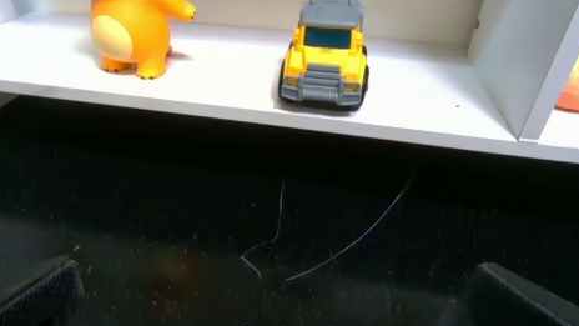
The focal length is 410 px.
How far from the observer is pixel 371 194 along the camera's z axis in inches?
14.73

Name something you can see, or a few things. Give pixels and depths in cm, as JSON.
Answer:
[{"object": "yellow truck", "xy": [327, 49], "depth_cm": 27.3}, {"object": "orange duck", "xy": [127, 1], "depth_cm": 29.6}]

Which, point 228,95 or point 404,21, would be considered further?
point 404,21

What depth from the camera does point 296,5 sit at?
441 millimetres

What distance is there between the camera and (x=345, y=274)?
0.972 feet

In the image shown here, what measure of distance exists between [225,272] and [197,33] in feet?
0.890

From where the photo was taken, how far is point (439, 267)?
308 millimetres

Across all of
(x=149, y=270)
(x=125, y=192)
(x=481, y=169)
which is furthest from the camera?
(x=481, y=169)

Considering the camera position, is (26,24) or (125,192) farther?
(26,24)

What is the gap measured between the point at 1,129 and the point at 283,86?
0.348 m

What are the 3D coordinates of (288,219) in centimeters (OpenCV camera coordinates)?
(-0.1, 4.7, 33.9)

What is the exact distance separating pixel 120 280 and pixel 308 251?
0.139 meters

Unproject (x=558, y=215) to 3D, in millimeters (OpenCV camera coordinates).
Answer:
(229, 45, 368)

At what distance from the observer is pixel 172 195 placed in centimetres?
35.4

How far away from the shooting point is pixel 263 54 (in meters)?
0.392

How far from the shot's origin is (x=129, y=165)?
0.385 metres

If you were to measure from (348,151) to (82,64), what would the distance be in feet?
0.891

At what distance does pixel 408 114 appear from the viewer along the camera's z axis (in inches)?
11.98
